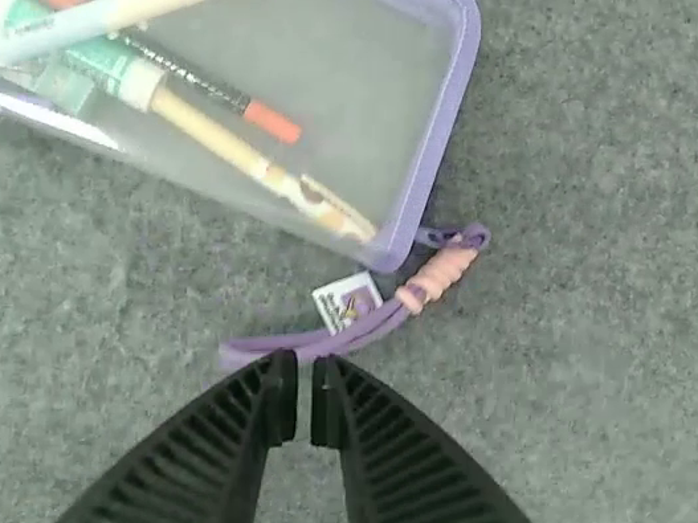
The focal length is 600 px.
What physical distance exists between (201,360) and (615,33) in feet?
0.849

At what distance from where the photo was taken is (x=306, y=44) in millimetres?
275

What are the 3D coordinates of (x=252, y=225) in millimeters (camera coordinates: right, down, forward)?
(-44, -16, 271)

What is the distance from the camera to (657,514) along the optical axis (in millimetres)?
314

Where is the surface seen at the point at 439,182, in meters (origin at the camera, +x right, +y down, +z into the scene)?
(0.043, -0.038, 0.288)

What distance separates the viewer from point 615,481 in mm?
308

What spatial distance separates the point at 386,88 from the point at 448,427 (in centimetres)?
16.5

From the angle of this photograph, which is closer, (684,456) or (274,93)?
(274,93)

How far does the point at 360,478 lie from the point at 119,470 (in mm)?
36

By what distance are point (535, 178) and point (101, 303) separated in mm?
212

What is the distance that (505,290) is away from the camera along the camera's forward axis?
296 mm

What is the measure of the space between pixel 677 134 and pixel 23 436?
34.4cm

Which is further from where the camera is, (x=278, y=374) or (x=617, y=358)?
(x=617, y=358)

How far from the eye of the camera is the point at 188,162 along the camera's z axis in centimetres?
26.5

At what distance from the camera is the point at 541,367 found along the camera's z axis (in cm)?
30.0

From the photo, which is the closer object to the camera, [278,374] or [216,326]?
[278,374]

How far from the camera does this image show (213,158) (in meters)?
0.267

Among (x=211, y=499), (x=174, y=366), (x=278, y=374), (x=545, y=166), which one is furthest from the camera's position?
(x=545, y=166)

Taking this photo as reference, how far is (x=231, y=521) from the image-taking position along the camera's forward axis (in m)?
0.087

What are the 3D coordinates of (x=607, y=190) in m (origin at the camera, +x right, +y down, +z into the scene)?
(0.131, -0.036, 0.305)

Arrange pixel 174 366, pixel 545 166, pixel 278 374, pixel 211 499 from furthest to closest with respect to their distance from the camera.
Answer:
pixel 545 166, pixel 174 366, pixel 278 374, pixel 211 499

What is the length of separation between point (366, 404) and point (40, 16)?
0.741ft

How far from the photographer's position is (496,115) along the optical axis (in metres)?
0.293
